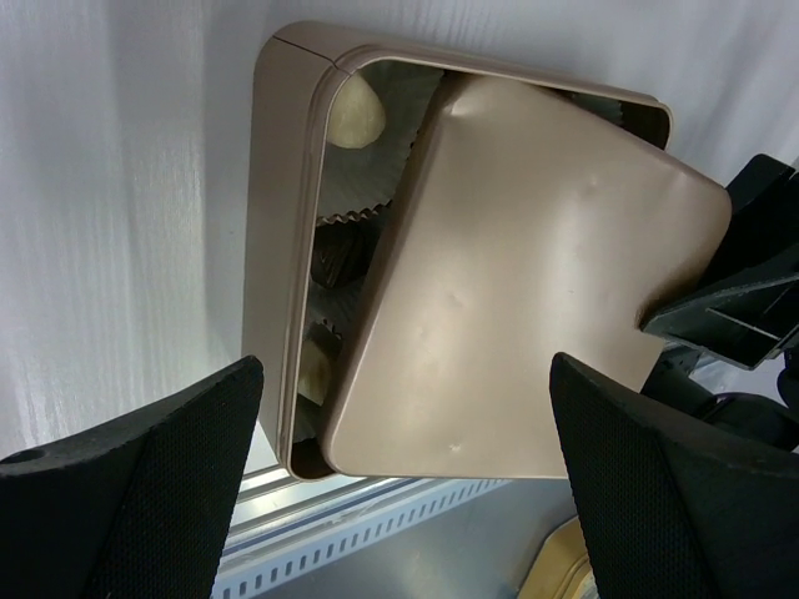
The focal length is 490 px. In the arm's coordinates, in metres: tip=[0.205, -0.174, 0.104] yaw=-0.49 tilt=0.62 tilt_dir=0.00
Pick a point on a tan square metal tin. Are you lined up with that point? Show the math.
Tan square metal tin: at (269, 250)
Spot straight below the gripper: (285, 239)
Gap right in the picture ≈ -0.016 m
Gap up in the picture ≈ 0.012 m, ignoring height (the point only appears below the landing spot because of the viewpoint)
Picture right, in the arm's axes = (cos(yaw), sin(yaw)) = (cos(-0.49), sin(-0.49)) = (0.882, -0.471)
Picture up, in the arm's axes = (-sin(yaw), cos(yaw)) = (0.471, 0.882)
Move = gap right * picture right + gap up * picture up = -0.016 * (0.882, -0.471) + 0.012 * (0.471, 0.882) = (-0.008, 0.018) m
New position = tip + move = (0.205, -0.174) + (-0.008, 0.018) = (0.197, -0.156) m
Distance to move = sqrt((-0.008)^2 + 0.018^2) = 0.01970 m
Lined up (within 0.02 m)? 0.01970 < 0.02, so yes
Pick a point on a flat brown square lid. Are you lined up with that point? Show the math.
Flat brown square lid: at (537, 286)
Spot straight below the gripper: (285, 239)
Gap right in the picture ≈ 0.091 m
Gap up in the picture ≈ -0.020 m
Picture right, in the arm's axes = (cos(yaw), sin(yaw)) = (cos(-0.49), sin(-0.49)) = (0.882, -0.471)
Picture up, in the arm's axes = (-sin(yaw), cos(yaw)) = (0.471, 0.882)
Move = gap right * picture right + gap up * picture up = 0.091 * (0.882, -0.471) + (-0.020) * (0.471, 0.882) = (0.071, -0.061) m
New position = tip + move = (0.205, -0.174) + (0.071, -0.061) = (0.276, -0.235) m
Distance to move = sqrt(0.071^2 + (-0.061)^2) = 0.094 m
Lined up (within 0.02 m)? 0.094 >= 0.02, so no
